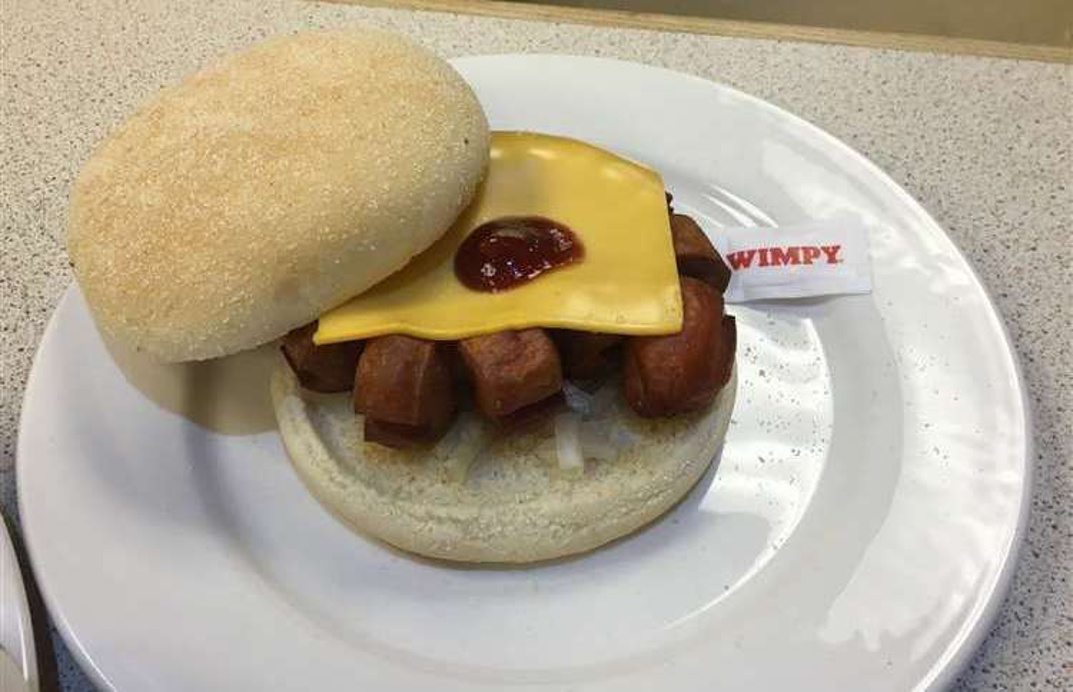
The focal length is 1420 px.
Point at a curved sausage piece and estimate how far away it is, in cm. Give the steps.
Pixel: (683, 358)
Edge pixels: (640, 413), (721, 296)
Span in pixels = √((721 - 640)² + (413 - 296)²) = 142 px
Real span ≈ 3.4 cm
Depth = focal length · real span / span in pixels = 1420 · 3.4 / 142 = 34.0 cm
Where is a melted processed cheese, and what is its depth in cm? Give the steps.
Pixel: (557, 295)
Edge pixels: (319, 323), (665, 215)
Span in pixels = √((665 - 319)² + (323 - 215)²) = 362 px
Real span ≈ 8.9 cm
Depth = focal length · real span / span in pixels = 1420 · 8.9 / 362 = 34.9 cm
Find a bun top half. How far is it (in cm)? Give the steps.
Pixel: (271, 190)
Edge pixels: (82, 288), (471, 90)
Span in pixels = √((471 - 82)² + (288 - 90)²) = 436 px
Real span ≈ 10.2 cm
Depth = focal length · real span / span in pixels = 1420 · 10.2 / 436 = 33.2 cm
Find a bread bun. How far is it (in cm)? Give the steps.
Pixel: (500, 479)
Edge pixels: (298, 471), (697, 479)
Span in pixels = √((697 - 298)² + (479 - 471)²) = 399 px
Real span ≈ 9.7 cm
Depth = focal length · real span / span in pixels = 1420 · 9.7 / 399 = 34.5 cm
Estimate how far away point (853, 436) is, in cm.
36.0
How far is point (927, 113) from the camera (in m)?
0.459
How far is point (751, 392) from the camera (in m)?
0.380
